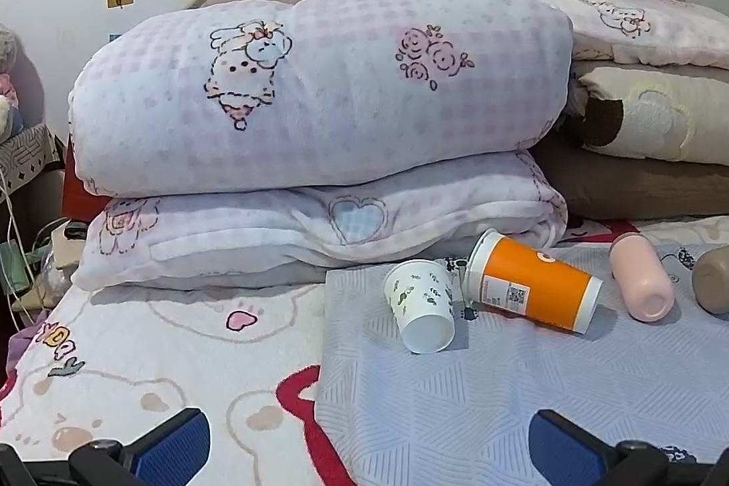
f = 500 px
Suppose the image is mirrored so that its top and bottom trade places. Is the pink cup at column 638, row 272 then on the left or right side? right
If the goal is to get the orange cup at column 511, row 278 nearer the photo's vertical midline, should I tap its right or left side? right
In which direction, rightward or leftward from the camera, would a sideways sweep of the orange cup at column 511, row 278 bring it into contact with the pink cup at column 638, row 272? rightward
